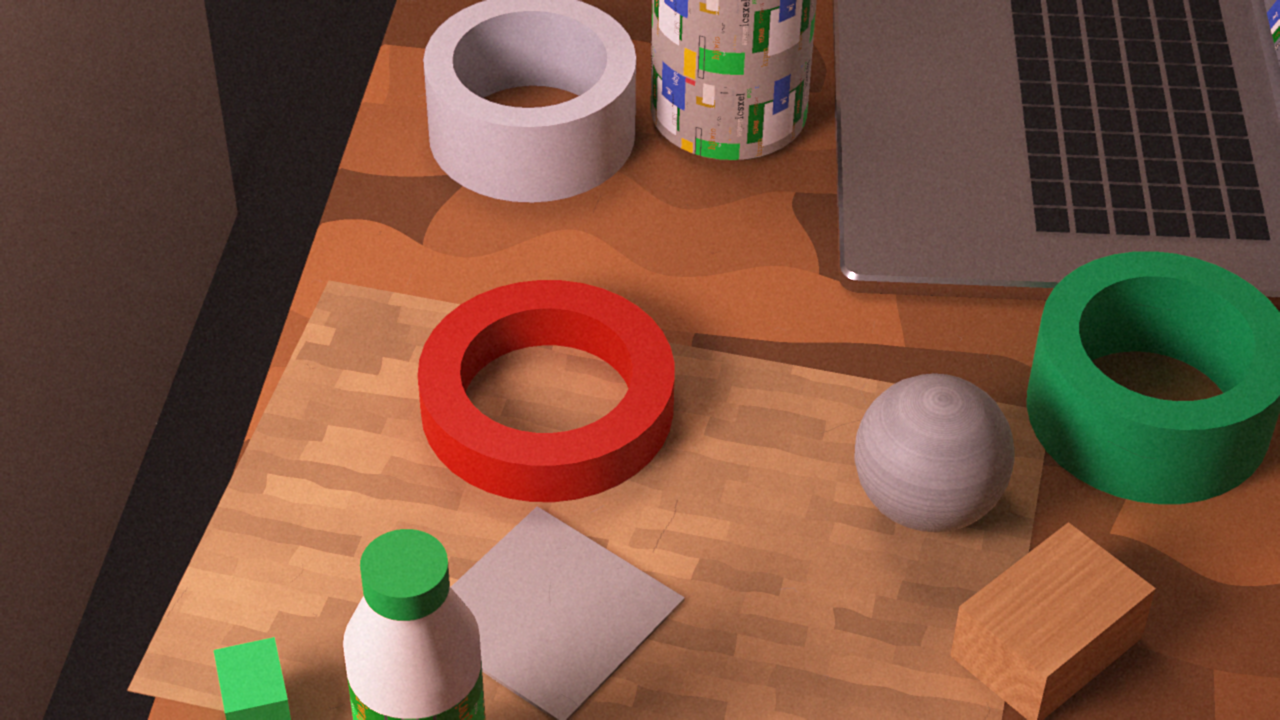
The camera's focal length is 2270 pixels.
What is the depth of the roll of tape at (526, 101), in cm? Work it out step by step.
Real span ~ 10.0 cm
Opposite edges: (427, 101), (634, 101)
Span in the image = 634 - 427 = 207 px
Depth = focal length * real span / span in the image = 2270 * 10.0 / 207 = 109.7 cm
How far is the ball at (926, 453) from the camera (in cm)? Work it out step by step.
Real span ~ 6.5 cm
Opposite edges: (855, 453), (1013, 453)
Span in the image = 1013 - 855 = 158 px
Depth = focal length * real span / span in the image = 2270 * 6.5 / 158 = 93.4 cm
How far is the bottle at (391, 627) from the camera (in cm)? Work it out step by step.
Real span ~ 4.5 cm
Opposite edges: (346, 630), (476, 622)
Span in the image = sqrt((476 - 346)**2 + (630 - 622)**2) = 130 px
Depth = focal length * real span / span in the image = 2270 * 4.5 / 130 = 78.6 cm
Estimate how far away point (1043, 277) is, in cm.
106.0
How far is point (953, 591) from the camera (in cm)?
94.4
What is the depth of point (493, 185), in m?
1.106
